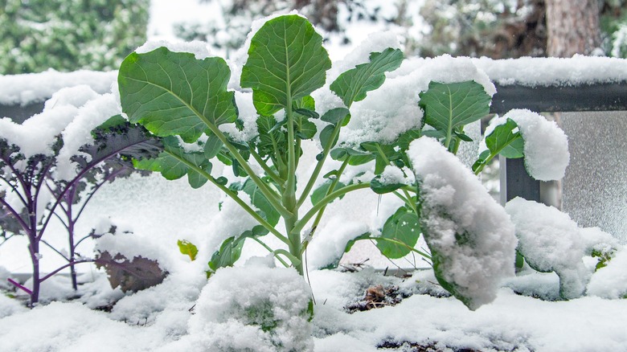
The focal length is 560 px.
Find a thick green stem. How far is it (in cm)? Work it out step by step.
Position in the image: (233, 197)
Endpoints: (165, 152), (288, 242)
Span in pixels = √((288 − 165)² + (242 − 152)²) = 152 px
Actual span ≈ 20.9 cm
Distance from the camera = focal length × actual span / span in pixels = 560 × 20.9 / 152 = 77.0 cm
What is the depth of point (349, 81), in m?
0.735
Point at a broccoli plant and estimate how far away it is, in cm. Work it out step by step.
Position in the image: (295, 120)
Endpoints: (118, 75), (510, 223)
Span in pixels = √((510 − 118)² + (223 − 75)²) = 419 px
Actual span ≈ 54.3 cm
Distance from the camera = focal length × actual span / span in pixels = 560 × 54.3 / 419 = 72.6 cm
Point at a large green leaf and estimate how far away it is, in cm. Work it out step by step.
Position in the image: (176, 92)
Endpoints: (117, 80), (235, 107)
Span in pixels = √((235 − 117)² + (107 − 80)²) = 121 px
Actual span ≈ 14.6 cm
Distance from the camera = focal length × actual span / span in pixels = 560 × 14.6 / 121 = 67.6 cm
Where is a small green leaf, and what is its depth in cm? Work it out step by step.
Position in the image: (284, 63)
Endpoints: (258, 112), (306, 20)
Span in pixels = √((306 − 258)² + (112 − 20)²) = 104 px
Actual span ≈ 12.5 cm
Distance from the camera = focal length × actual span / span in pixels = 560 × 12.5 / 104 = 67.3 cm
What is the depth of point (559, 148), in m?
0.836
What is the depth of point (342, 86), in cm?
74.3
